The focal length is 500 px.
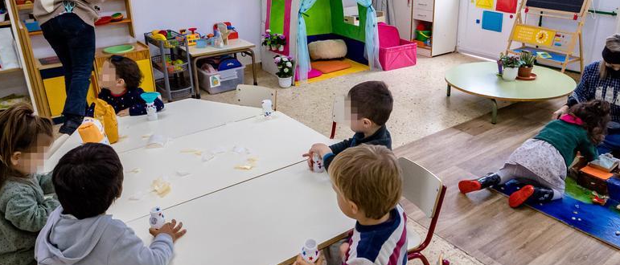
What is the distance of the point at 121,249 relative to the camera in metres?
1.62

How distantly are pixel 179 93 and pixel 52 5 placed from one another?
1555 millimetres

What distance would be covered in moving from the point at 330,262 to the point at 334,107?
1.05 meters

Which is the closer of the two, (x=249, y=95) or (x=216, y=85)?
(x=249, y=95)

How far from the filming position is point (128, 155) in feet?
8.38

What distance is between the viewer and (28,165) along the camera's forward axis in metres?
1.93

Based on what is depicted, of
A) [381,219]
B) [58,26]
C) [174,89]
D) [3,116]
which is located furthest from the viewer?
[174,89]

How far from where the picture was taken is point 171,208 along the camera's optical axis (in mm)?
2088

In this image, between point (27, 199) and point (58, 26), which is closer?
point (27, 199)

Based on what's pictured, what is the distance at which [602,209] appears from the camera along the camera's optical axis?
10.1ft

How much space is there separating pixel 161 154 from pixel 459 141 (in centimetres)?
257

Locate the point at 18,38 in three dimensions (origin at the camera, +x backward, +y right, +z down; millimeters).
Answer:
(-4277, -2462, -800)

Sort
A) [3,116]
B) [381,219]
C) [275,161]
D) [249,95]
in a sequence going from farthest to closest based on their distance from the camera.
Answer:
[249,95] → [275,161] → [3,116] → [381,219]

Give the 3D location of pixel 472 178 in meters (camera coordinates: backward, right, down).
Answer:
(-3.55, 1.18, 0.33)

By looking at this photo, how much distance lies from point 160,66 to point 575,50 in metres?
4.62

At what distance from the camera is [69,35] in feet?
13.5

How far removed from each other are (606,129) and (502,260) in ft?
4.61

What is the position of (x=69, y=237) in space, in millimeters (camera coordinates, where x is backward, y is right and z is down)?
(-1571, -736, 320)

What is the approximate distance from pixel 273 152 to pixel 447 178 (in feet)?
5.25

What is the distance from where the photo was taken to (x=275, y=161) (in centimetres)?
243

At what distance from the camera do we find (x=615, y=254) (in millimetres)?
2721

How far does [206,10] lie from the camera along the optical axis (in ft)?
18.4

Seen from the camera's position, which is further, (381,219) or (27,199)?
(27,199)
